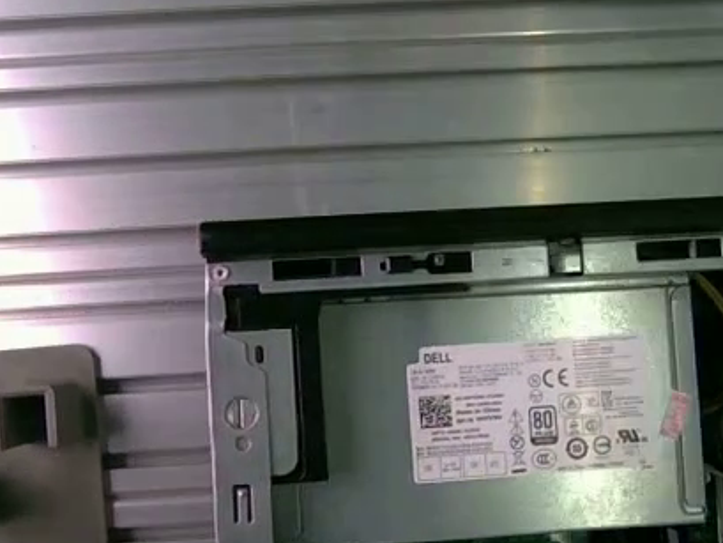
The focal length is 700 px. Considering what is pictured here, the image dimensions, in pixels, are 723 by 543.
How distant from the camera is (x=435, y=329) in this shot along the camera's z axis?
0.224 meters

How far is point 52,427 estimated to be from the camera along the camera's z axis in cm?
31.0

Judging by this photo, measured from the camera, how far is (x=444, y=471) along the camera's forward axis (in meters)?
0.219

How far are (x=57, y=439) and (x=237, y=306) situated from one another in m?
0.161

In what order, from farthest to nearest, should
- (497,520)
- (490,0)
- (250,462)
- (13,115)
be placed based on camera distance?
(490,0) → (13,115) → (497,520) → (250,462)

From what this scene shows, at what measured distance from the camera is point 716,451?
38.3 centimetres

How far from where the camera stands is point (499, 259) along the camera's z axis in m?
0.220

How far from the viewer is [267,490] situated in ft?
0.652

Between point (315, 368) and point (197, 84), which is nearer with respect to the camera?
point (315, 368)

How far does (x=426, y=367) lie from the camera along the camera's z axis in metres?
0.222

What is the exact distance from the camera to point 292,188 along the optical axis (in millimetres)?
384

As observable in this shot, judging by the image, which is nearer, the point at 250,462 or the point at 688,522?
the point at 250,462

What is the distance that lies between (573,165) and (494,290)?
20.6 cm

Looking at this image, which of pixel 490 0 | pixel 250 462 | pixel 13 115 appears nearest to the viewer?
pixel 250 462

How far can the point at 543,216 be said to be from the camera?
0.720ft

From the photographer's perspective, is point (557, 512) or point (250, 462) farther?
point (557, 512)

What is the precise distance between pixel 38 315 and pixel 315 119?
183 mm

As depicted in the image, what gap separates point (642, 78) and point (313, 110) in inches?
7.26

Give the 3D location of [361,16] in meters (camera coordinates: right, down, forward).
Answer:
(-0.001, -0.139, 0.401)

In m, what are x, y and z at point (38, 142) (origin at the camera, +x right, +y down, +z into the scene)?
(-0.174, -0.070, 0.369)

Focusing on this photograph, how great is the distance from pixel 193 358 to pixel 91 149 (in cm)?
12.6

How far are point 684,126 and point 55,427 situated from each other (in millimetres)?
371

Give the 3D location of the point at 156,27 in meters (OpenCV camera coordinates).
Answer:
(-0.112, -0.133, 0.386)
